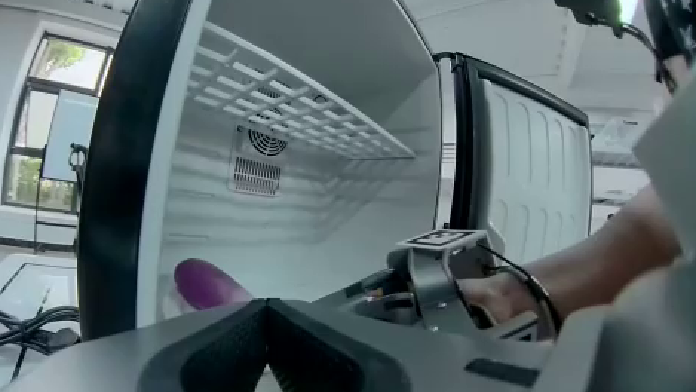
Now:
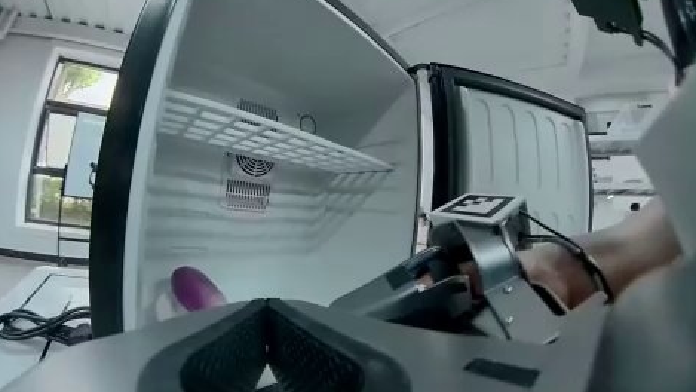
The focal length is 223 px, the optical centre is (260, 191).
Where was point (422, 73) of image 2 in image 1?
[445, 62]
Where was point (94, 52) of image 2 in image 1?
[80, 28]
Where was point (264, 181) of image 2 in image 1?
[276, 163]
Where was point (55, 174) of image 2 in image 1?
[34, 155]
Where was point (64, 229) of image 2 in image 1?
[41, 213]
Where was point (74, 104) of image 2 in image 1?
[57, 82]
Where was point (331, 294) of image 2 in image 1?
[339, 288]
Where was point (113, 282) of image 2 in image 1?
[118, 292]
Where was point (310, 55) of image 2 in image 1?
[341, 26]
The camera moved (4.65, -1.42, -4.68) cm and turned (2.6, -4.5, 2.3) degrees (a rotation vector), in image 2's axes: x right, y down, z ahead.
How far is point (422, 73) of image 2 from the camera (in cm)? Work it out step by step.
Match in image 1: (445, 62)
Lens distortion: too large to triangulate
Estimated depth ≈ 31.5 cm
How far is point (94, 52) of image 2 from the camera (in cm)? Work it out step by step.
Match in image 1: (80, 28)
Lens distortion: too large to triangulate
Estimated depth ≈ 230.0 cm
